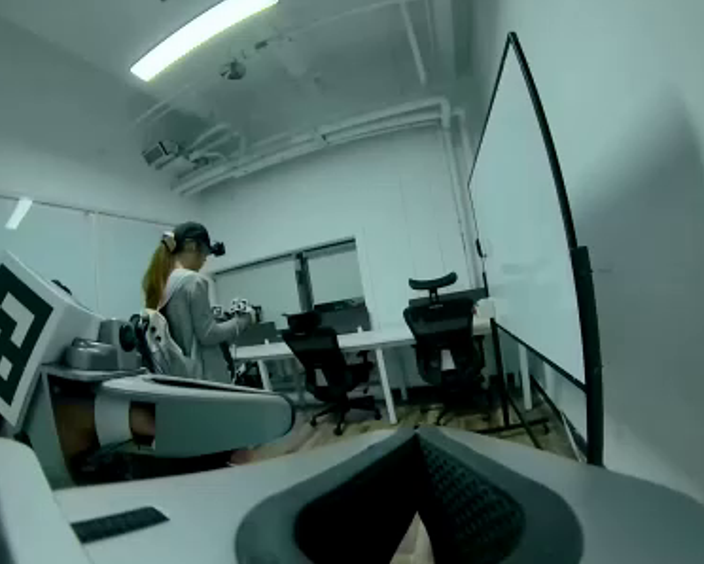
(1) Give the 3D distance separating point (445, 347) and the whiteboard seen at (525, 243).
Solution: 143 centimetres
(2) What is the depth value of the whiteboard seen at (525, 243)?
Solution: 79 centimetres
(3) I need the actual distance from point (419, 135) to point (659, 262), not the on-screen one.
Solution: 284 centimetres
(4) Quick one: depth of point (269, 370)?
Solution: 349 centimetres
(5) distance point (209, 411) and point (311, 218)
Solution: 337 centimetres
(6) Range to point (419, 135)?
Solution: 287 centimetres
